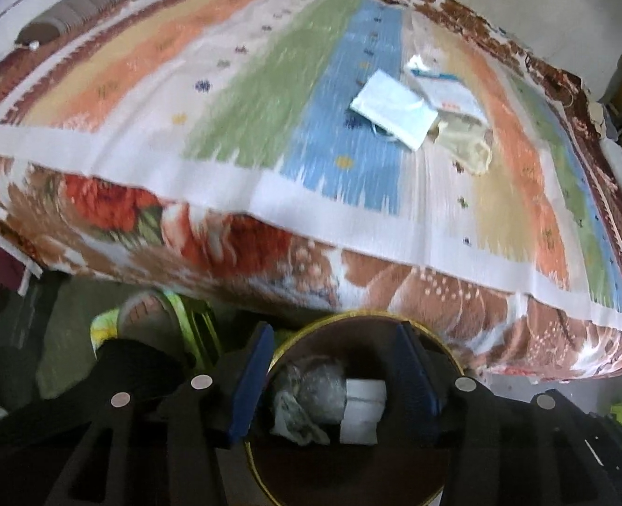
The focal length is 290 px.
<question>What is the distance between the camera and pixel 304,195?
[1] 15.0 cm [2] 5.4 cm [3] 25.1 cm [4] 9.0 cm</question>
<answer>[3] 25.1 cm</answer>
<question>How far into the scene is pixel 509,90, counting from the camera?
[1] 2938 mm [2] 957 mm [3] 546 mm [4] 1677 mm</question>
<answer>[3] 546 mm</answer>
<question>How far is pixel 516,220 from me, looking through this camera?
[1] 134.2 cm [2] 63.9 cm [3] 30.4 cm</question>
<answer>[3] 30.4 cm</answer>
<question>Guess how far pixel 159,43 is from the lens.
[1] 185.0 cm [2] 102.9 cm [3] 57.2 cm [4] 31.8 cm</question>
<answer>[4] 31.8 cm</answer>
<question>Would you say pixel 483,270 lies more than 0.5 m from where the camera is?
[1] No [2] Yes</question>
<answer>[1] No</answer>
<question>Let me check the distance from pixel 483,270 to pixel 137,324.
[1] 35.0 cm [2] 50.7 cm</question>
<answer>[2] 50.7 cm</answer>
